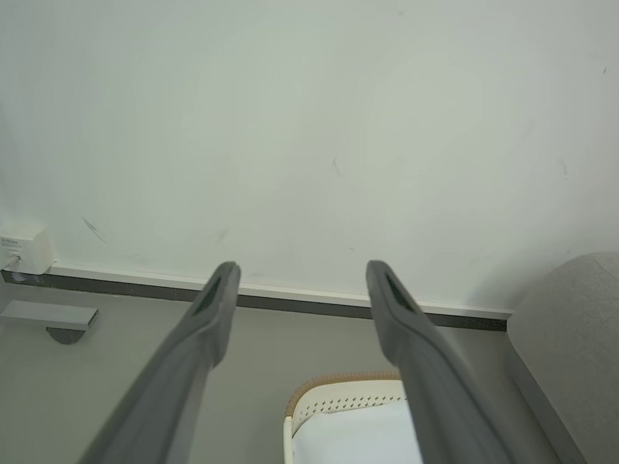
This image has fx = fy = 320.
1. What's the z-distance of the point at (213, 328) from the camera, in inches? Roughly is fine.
Depth: 3 inches.
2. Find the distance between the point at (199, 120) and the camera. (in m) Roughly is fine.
Roughly 0.54 meters.
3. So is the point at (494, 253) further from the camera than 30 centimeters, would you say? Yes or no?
yes
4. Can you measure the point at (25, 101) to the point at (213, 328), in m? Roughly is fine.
Roughly 0.68 meters.
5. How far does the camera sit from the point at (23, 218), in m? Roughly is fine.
I'd say 0.62 meters.
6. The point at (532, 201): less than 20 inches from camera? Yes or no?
no
